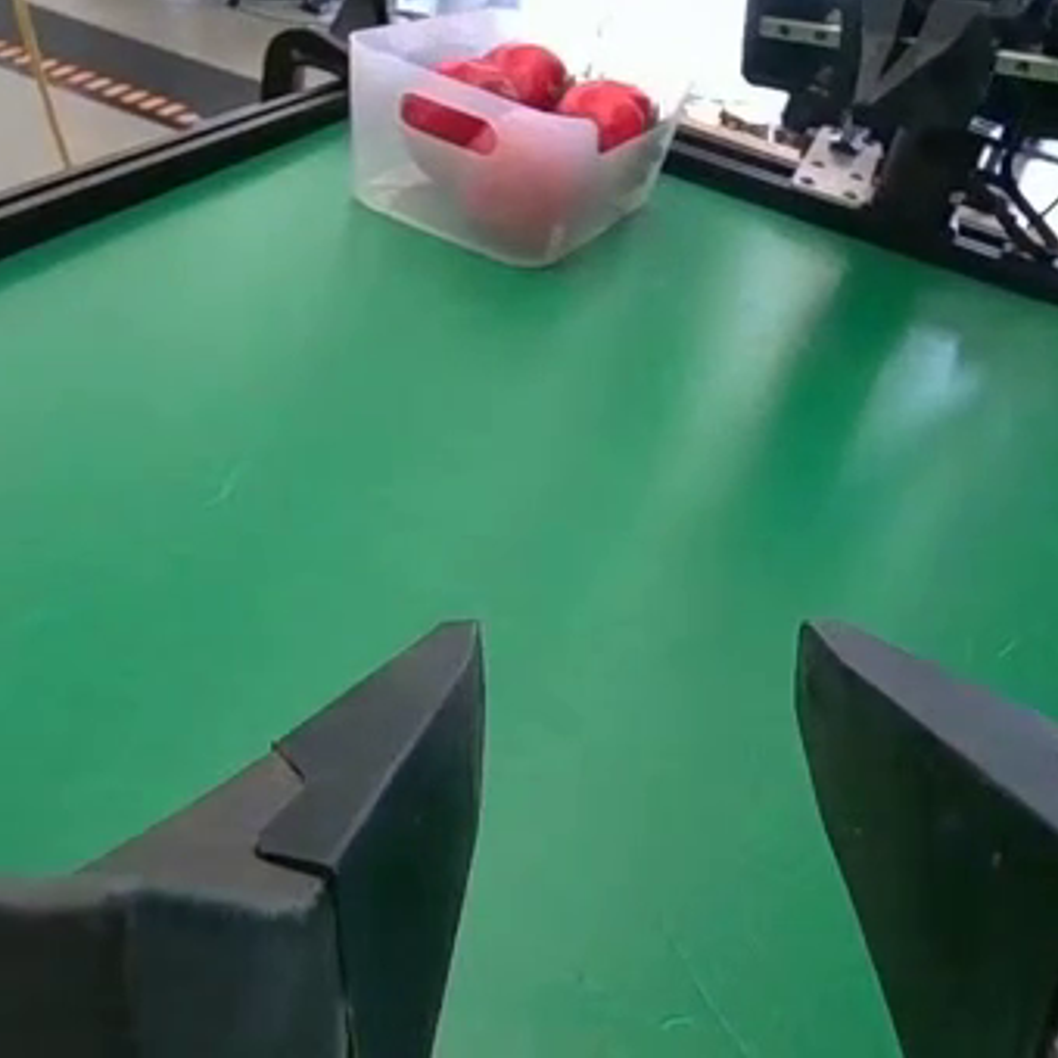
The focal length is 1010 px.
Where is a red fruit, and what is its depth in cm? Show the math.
Location: (524, 60)
Endpoints: (504, 44), (559, 99)
Size in the image = sqrt((559 - 504)**2 + (99 - 44)**2) = 78 px
Actual size ~ 4.7 cm
Distance from the camera = focal length * actual size / size in the image = 1010 * 4.7 / 78 = 60.9 cm
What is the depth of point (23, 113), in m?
2.515
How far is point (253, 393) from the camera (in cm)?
38.8
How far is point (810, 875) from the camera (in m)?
0.266
